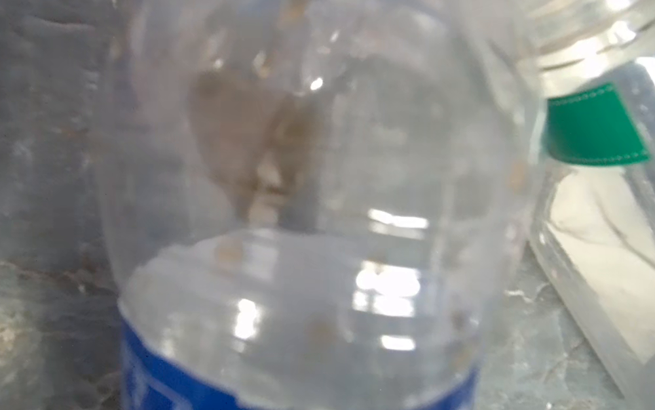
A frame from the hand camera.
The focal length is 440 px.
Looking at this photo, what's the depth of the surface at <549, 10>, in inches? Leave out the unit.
3.7
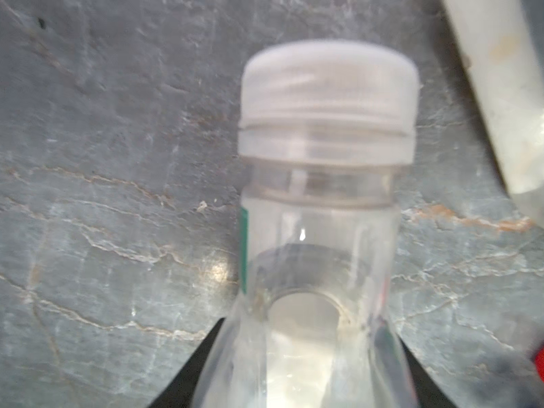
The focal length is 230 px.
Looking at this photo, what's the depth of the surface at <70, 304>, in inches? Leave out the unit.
5.2
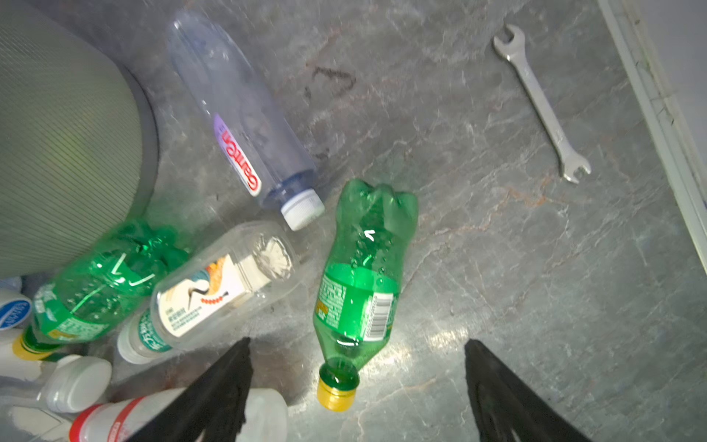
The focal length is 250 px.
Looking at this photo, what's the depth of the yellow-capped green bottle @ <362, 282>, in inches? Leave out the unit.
6.7
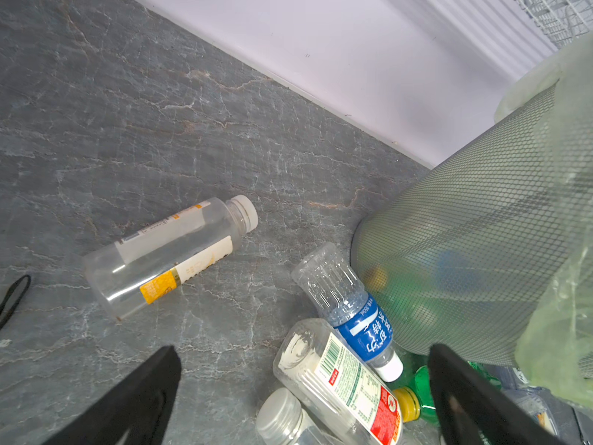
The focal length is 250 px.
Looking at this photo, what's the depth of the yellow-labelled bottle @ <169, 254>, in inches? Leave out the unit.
8.4
